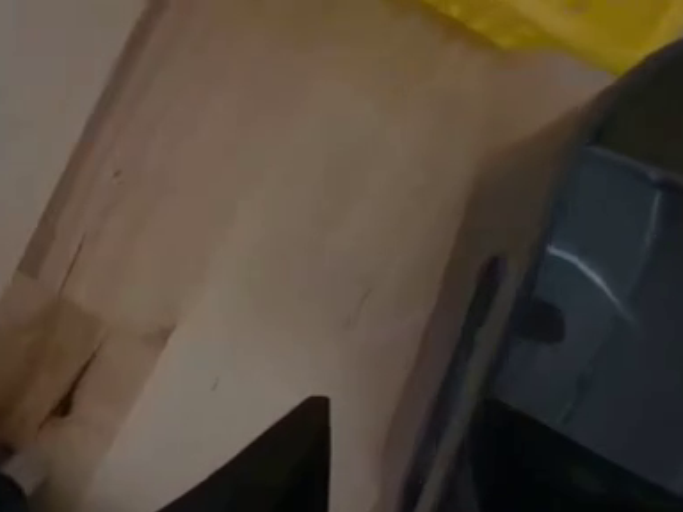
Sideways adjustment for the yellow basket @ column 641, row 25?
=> Right 6.1 centimetres
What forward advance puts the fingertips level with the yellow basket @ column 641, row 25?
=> About 6.3 centimetres
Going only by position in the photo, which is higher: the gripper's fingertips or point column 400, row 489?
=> The gripper's fingertips
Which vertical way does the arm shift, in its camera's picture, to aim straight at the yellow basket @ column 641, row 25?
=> Up
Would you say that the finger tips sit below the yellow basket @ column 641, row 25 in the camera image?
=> Yes
